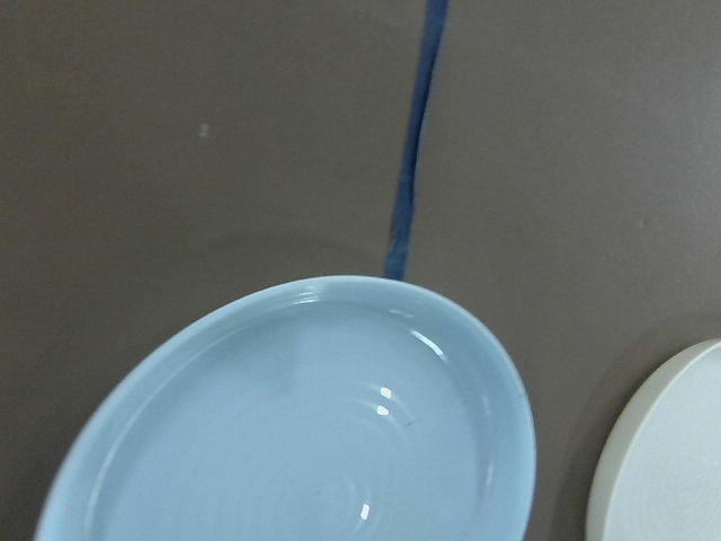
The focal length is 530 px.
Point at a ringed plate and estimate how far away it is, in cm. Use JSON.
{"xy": [303, 440], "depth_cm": 19.5}
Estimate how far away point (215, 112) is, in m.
0.178
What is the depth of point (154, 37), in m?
0.168
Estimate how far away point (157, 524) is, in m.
0.175
